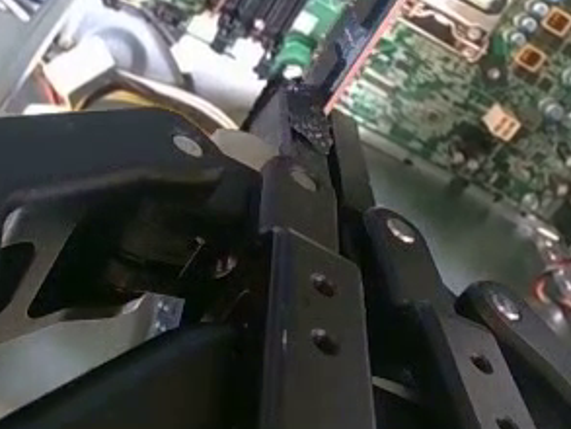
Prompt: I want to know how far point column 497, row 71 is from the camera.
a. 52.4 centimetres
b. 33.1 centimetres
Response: b. 33.1 centimetres

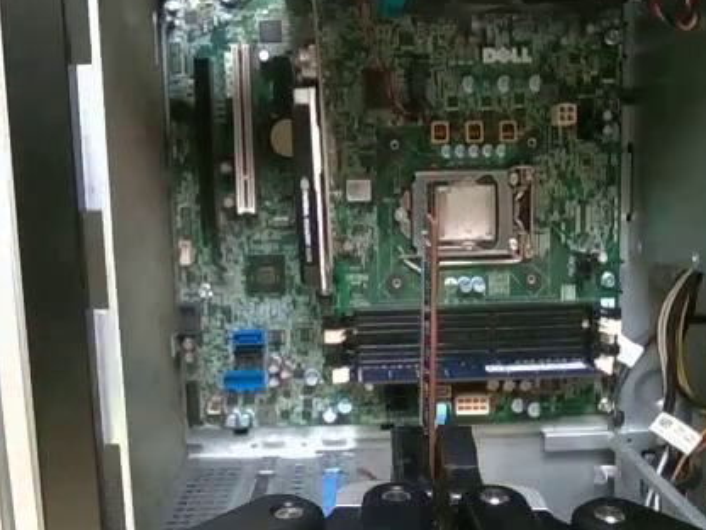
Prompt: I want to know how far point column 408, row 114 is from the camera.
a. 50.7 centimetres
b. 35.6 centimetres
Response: b. 35.6 centimetres

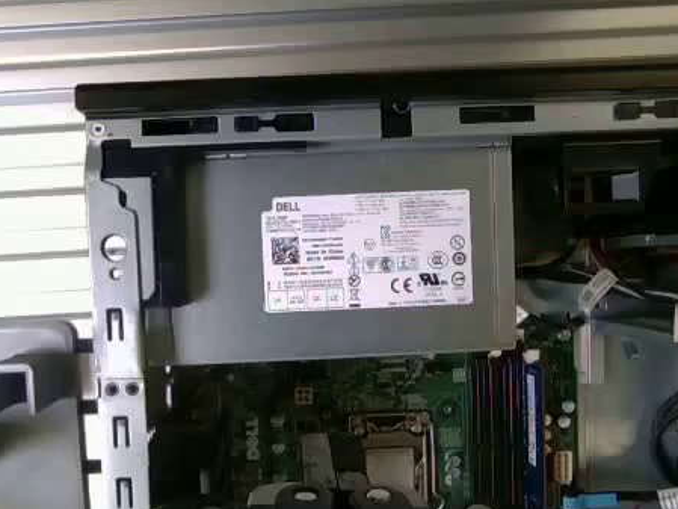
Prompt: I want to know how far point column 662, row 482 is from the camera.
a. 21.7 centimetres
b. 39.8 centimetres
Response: b. 39.8 centimetres

